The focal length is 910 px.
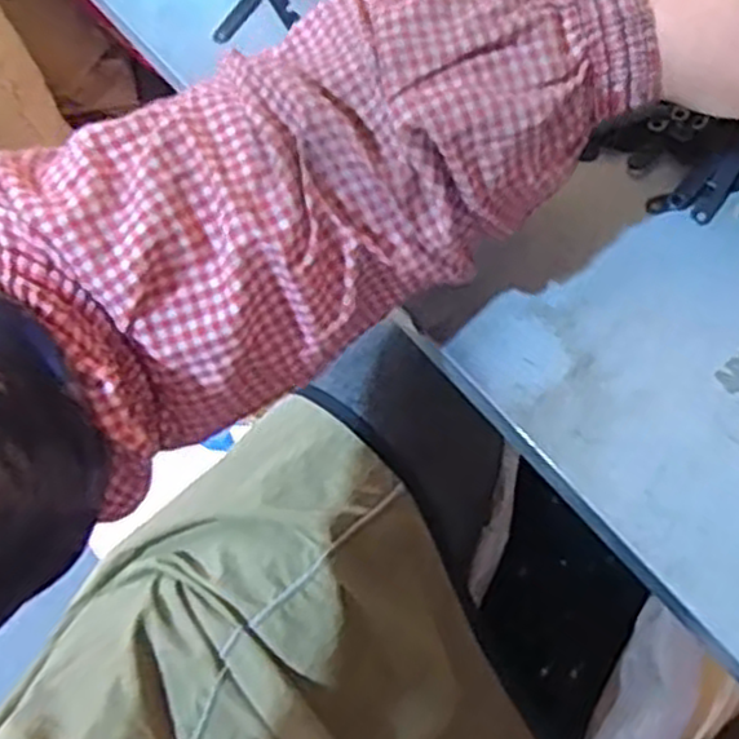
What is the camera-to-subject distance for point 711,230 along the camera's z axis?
36.8cm

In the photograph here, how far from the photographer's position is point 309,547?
53.2 cm

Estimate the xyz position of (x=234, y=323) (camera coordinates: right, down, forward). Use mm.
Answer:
(-41, -16, 298)

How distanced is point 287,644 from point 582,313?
0.830ft

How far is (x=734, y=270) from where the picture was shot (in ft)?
1.183

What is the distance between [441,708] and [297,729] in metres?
0.081

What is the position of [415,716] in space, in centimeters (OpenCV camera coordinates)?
(2.8, 18.4, 51.7)

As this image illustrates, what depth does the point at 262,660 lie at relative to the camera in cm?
50.9

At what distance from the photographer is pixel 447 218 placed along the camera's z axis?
0.297 m

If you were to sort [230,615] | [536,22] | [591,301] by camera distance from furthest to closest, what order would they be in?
[230,615] > [591,301] > [536,22]

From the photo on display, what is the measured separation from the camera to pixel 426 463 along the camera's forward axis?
0.554 m

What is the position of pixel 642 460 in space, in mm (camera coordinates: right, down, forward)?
(105, 35, 342)

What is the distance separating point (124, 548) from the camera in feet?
1.970

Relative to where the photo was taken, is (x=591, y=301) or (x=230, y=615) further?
(x=230, y=615)

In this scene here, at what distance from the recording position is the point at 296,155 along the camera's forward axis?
291mm

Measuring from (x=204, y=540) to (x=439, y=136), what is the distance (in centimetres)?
34.9

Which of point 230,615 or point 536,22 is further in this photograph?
point 230,615

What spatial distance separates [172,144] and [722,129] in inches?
9.08

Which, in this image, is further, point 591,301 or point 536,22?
point 591,301

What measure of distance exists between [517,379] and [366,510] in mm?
197

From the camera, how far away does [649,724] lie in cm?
51.6

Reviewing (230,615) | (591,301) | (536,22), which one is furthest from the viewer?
(230,615)

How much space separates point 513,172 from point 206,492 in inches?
13.40
